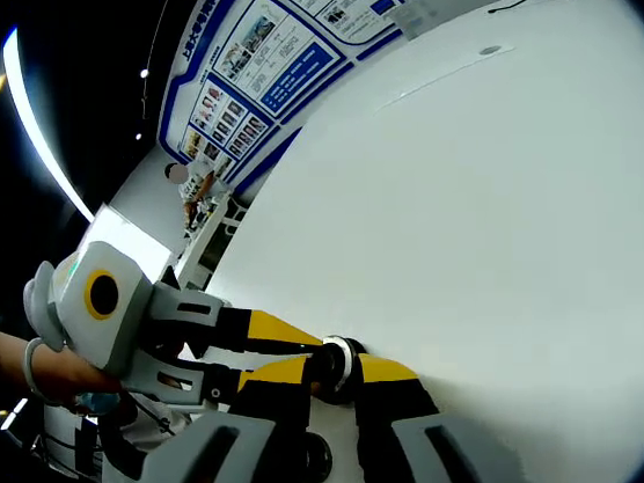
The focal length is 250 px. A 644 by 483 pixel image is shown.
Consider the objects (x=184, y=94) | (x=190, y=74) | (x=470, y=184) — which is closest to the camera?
(x=470, y=184)

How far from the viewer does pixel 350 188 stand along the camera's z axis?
0.928 feet

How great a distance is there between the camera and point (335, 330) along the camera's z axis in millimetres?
171

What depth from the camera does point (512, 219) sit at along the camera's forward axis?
10.9 cm

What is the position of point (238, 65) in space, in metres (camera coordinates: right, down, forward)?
(-0.888, -1.812, 1.952)

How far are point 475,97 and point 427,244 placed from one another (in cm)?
18.7

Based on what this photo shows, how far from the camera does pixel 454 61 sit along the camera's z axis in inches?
10.89

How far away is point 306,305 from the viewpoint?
21.5 cm

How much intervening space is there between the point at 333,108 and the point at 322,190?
1.611ft

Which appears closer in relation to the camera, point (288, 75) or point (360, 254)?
point (360, 254)

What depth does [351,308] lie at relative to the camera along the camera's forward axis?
0.172 meters

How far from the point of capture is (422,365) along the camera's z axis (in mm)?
107

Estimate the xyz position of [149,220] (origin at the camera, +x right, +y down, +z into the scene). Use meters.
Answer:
(-2.843, -0.343, 3.329)

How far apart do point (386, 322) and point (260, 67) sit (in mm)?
2607

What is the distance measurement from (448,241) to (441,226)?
0.015 metres

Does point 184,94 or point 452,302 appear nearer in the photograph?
point 452,302

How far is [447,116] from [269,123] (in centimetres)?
276.5

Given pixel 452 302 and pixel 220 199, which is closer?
pixel 452 302

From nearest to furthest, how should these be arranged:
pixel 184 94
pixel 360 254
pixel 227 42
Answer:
pixel 360 254
pixel 227 42
pixel 184 94

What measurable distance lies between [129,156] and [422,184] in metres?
4.725

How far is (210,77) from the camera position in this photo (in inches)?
84.22

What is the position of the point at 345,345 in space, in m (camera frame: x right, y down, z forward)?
(0.014, 0.061, 0.135)

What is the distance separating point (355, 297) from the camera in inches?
6.91
